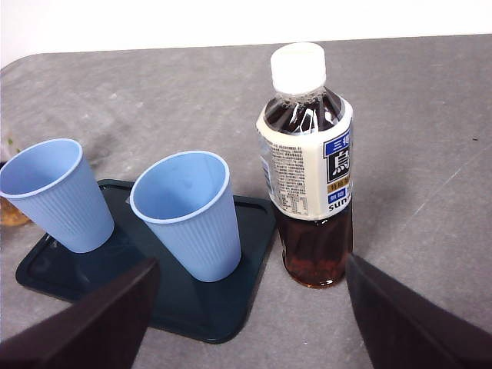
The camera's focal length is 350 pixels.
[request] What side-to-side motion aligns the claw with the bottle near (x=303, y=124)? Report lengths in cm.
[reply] right by 3 centimetres
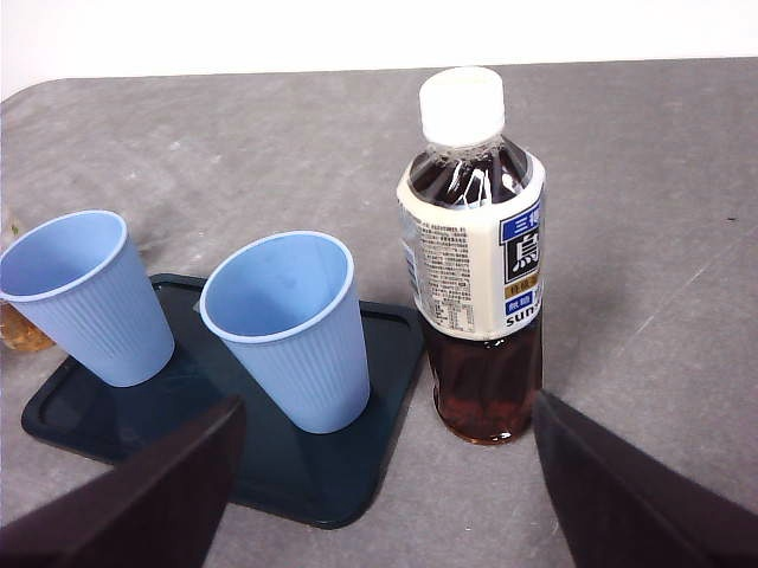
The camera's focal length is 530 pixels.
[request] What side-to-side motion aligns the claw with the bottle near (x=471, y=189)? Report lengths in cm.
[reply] right by 3 centimetres
